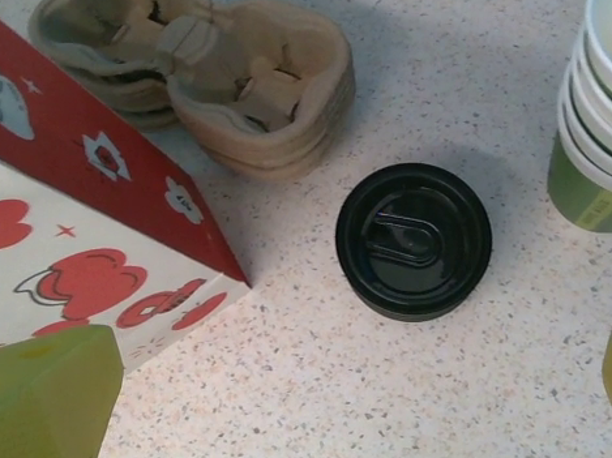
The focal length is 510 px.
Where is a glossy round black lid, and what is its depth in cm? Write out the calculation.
Pixel: (413, 226)
Edge pixels: (358, 185), (468, 295)
Apparent size = √((468 - 358)² + (295 - 185)²) = 156 px
Actual size ≈ 8.9 cm
Depth = focal length × actual size / apparent size = 510 × 8.9 / 156 = 29.1 cm
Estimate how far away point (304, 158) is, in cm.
32.2
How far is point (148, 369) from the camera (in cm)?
34.2
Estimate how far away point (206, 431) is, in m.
0.319
